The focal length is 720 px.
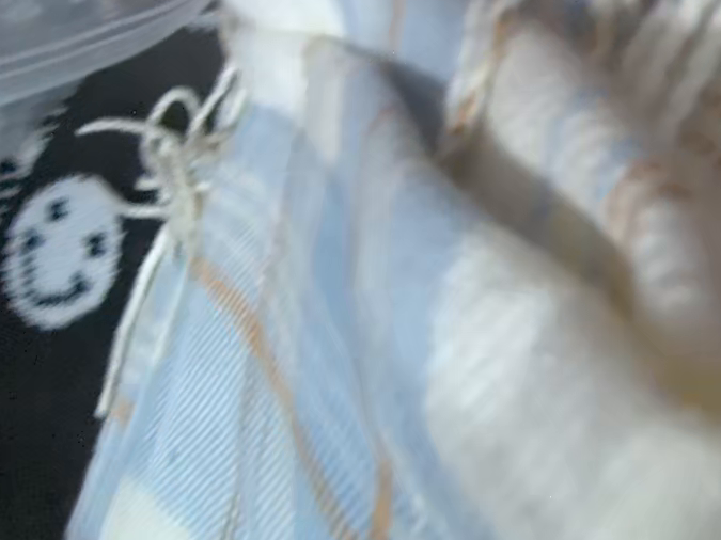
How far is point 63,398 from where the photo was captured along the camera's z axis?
0.344 metres

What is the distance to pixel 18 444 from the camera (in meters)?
0.353

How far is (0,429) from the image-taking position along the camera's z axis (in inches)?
14.09

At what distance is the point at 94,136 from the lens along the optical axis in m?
0.342

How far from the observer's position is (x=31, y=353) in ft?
1.161

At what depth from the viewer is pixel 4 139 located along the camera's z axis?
0.360m
